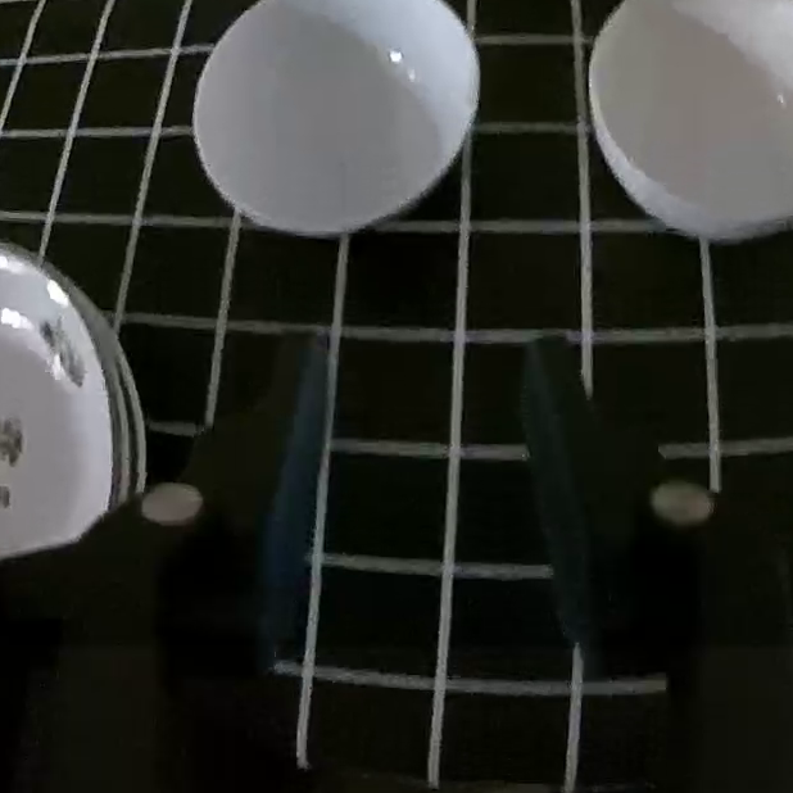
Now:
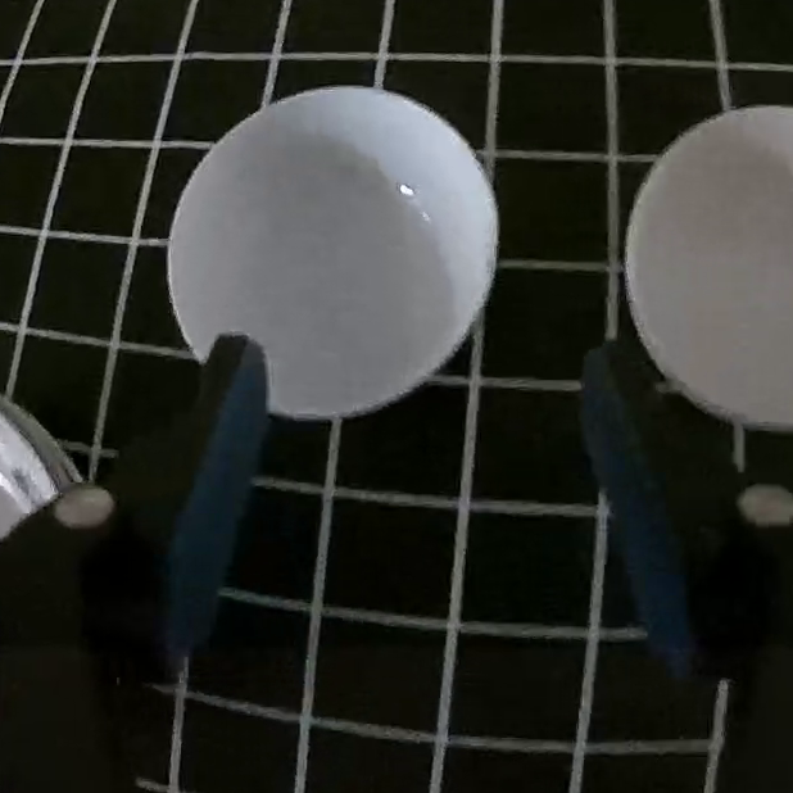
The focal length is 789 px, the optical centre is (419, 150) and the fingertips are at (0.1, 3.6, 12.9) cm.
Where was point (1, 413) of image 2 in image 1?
[33, 272]
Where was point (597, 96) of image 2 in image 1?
out of view
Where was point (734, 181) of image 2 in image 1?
[675, 31]
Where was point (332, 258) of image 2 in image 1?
[334, 121]
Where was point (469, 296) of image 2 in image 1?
[454, 136]
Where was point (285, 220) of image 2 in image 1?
[289, 83]
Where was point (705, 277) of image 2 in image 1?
[660, 118]
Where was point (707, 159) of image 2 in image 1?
[652, 15]
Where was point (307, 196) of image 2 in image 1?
[308, 65]
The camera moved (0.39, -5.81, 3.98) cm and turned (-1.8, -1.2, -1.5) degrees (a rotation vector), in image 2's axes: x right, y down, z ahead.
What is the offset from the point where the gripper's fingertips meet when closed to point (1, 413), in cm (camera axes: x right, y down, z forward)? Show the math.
In image 1: (33, 272)
Lens distortion: too large to triangulate
Depth by eye: about 24.1 cm
Right of the camera: about -14.8 cm
Down from the camera: about 9.4 cm
From the fingertips = (right, down, depth) - fingertips = (-14.8, 9.4, 24.1) - (0.1, 3.6, 12.9) = (-14.9, 5.8, 11.2) cm
Would closing now pinch that exact spot? no
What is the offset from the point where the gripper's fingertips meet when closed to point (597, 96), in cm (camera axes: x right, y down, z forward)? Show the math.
In image 1: out of view, so can't triangulate
Depth by eye: about 29.9 cm
Right of the camera: about 6.9 cm
Down from the camera: about -2.1 cm
From the fingertips = (right, down, depth) - fingertips = (6.9, -2.1, 29.9) - (0.1, 3.6, 12.9) = (6.8, -5.7, 17.0) cm
Would closing now pinch that exact spot? no
